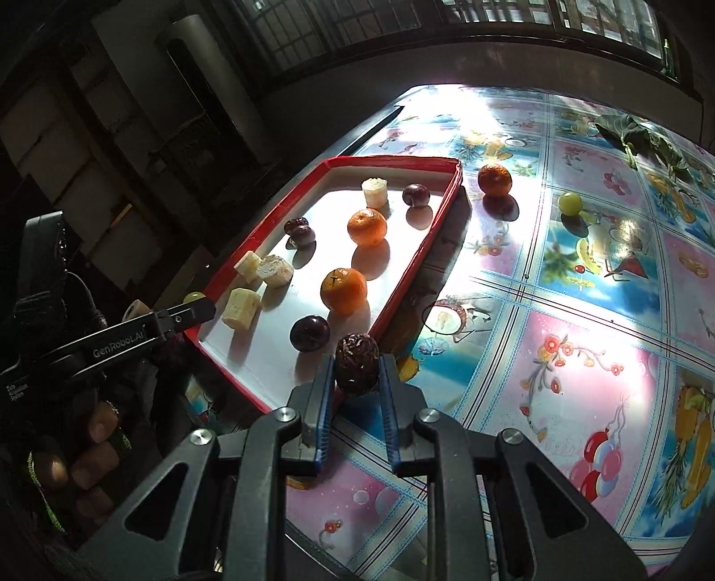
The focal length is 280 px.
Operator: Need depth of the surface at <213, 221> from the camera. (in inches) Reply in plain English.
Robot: 62.0 inches or so.
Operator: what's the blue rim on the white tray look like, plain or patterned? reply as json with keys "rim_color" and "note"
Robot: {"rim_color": "red", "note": "the tray's rim is red, not blue, and looks mostly plain"}
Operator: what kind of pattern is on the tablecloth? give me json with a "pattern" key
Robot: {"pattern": "colourful squares with printed fruit and flowers, in blue and pink"}
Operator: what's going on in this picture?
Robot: a gripper is holding a dark wrinkled fruit near a red-rimmed white tray of fruit pieces, on a table with a colourful fruit-print cloth.
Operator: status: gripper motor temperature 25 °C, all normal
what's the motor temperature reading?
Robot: the gripper motor is at 25 °C.
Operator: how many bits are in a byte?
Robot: eight bits
